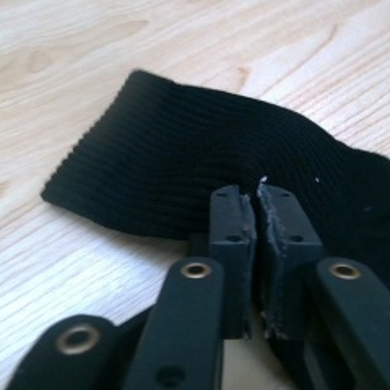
Quick one: depth of the spot at pixel <244, 143>? Answer in centimetres.
12.5 centimeters

Which has more distance from the camera: the spot at pixel <71, 114> or the ribbed cuff at <187, 163>?
the spot at pixel <71, 114>

What's the spatial distance between the ribbed cuff at <187, 163> and the spot at pixel <208, 112>? Answer in centimetres.
3.2 centimeters

Depth comparison between the spot at pixel <161, 206> and the spot at pixel <208, 112>: which is farther?
the spot at pixel <208, 112>

depth of the spot at pixel <68, 145> relative to the spot at pixel <236, 145>, how much more
Answer in centimetres.
2.3 centimeters

What depth would a depth sensor at the camera report for the spot at pixel <166, 102>? Answer in centimetres.
14.5 centimeters

